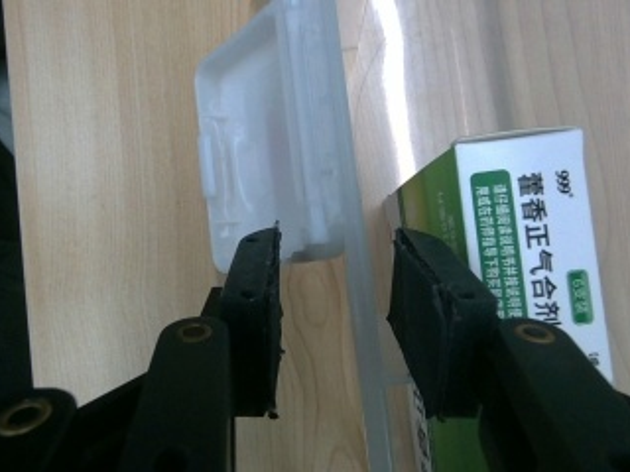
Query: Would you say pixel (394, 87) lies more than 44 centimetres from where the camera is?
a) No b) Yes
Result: a)
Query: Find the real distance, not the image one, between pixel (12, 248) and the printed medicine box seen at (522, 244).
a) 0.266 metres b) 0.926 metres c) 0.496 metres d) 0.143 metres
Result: a)
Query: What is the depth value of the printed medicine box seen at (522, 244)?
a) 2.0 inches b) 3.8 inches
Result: b)
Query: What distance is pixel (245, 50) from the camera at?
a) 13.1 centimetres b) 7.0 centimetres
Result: a)
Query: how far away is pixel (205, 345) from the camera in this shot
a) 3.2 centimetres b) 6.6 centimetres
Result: b)
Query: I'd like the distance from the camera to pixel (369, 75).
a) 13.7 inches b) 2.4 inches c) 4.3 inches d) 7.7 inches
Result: d)
